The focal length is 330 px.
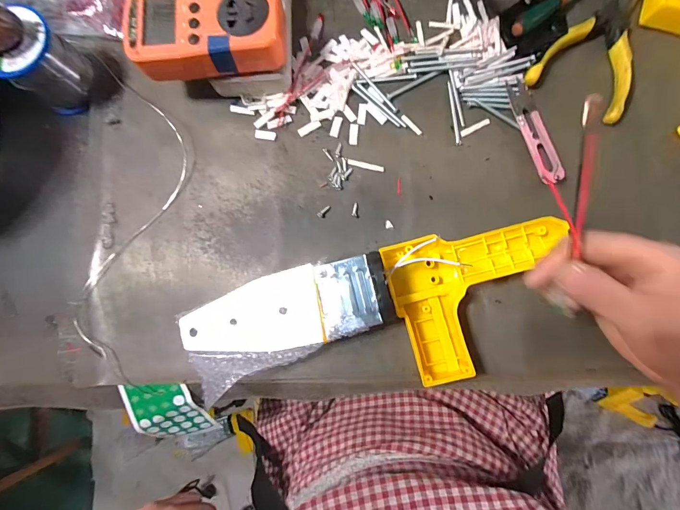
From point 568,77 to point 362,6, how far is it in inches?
8.28

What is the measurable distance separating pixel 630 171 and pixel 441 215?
0.591 feet

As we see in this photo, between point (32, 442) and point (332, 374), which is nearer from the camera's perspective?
point (332, 374)

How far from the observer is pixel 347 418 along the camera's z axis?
37.9cm

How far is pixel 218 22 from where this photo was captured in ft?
0.868

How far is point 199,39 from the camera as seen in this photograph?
264 millimetres

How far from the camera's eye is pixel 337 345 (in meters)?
0.299

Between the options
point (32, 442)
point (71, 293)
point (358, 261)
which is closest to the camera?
point (358, 261)

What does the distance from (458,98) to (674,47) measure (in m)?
0.204

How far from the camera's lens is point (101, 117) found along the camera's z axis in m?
0.332

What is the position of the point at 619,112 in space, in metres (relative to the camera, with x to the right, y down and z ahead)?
(0.249, -0.127, 0.295)

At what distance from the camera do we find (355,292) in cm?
27.3

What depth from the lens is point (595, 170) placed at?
1.011 ft

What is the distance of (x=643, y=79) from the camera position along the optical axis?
0.309 meters

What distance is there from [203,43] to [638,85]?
1.282 ft

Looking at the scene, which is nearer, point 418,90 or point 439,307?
point 439,307

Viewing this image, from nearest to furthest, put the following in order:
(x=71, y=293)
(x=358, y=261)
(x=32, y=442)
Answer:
(x=358, y=261) < (x=71, y=293) < (x=32, y=442)

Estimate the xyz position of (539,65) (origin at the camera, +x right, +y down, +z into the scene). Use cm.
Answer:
(18.1, -17.2, 30.1)

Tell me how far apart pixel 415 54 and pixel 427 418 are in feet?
1.231

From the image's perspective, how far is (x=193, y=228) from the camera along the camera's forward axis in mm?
316

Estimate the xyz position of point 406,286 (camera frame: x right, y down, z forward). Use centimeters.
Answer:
(6.0, 2.8, 29.6)

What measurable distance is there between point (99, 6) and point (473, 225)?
1.402ft

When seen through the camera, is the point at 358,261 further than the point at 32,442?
No
